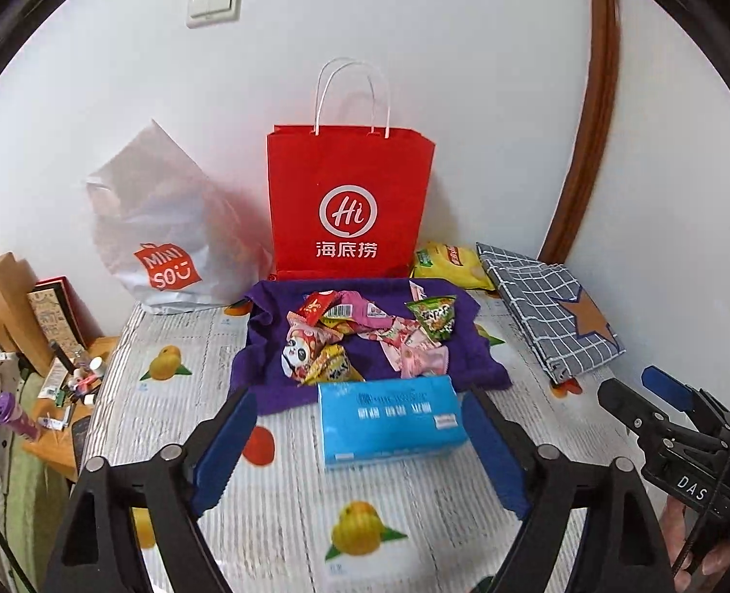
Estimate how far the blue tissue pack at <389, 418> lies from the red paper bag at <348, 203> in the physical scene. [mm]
295mm.
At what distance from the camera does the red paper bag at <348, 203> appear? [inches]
16.4in.
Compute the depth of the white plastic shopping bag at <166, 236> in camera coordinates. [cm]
32.9cm.
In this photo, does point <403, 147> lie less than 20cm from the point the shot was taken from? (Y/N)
N.
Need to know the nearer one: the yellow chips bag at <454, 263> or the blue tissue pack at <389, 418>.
The blue tissue pack.
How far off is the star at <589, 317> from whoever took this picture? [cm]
51.1cm.
